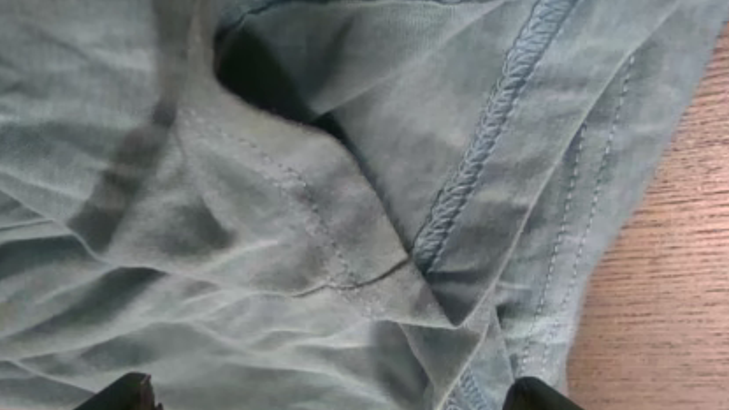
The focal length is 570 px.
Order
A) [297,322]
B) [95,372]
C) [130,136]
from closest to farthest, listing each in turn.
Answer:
[130,136]
[297,322]
[95,372]

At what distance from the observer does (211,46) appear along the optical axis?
0.411ft

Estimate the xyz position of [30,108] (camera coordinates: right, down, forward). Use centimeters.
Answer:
(-8.7, -2.5, 14.2)

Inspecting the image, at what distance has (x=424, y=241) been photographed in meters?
0.14

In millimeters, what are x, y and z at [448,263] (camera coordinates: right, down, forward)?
(21, 15, 145)

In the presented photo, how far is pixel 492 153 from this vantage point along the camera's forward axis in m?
0.13

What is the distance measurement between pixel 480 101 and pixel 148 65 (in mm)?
78

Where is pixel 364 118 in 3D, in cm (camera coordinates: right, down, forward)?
(0.0, -2.0, 13.1)

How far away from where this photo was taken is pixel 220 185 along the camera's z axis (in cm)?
13.9

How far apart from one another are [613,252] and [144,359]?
15.1 cm

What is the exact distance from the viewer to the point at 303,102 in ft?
0.43

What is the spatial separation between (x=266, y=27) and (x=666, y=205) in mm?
106

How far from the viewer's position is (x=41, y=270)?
167 millimetres

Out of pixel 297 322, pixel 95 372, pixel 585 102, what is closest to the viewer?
pixel 585 102

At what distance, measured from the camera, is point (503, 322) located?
0.15 meters

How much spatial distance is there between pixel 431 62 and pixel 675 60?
5.0 centimetres

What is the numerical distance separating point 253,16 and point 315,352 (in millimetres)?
105

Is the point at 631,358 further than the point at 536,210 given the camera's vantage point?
Yes

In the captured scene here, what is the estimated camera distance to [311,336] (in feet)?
0.57

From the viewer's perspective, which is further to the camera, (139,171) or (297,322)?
(297,322)

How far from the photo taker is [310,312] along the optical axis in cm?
16.5

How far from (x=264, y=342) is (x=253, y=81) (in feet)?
0.28

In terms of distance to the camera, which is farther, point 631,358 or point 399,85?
point 631,358
